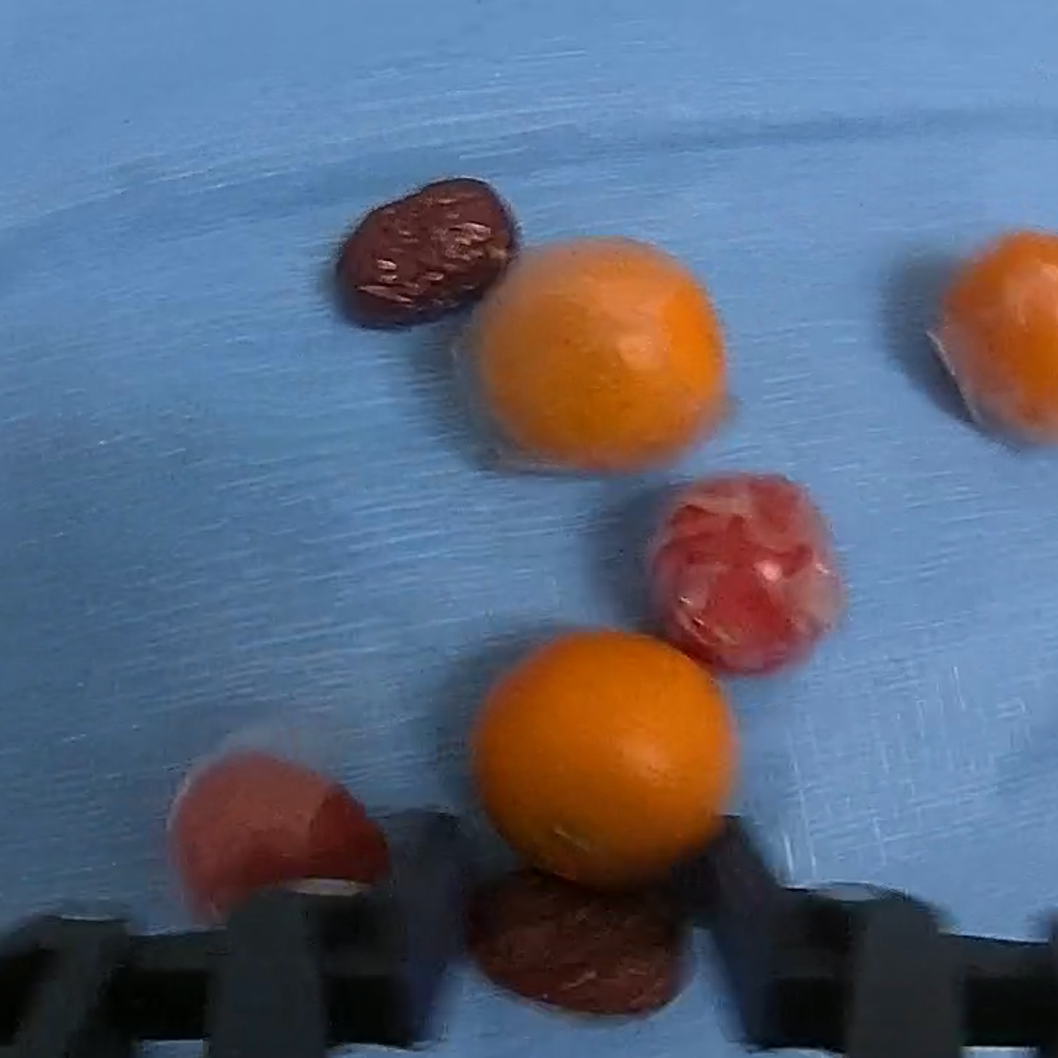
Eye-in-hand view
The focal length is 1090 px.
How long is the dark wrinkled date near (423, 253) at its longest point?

Looks like 3.1 centimetres.

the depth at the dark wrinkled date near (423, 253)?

Roughly 17.2 centimetres.

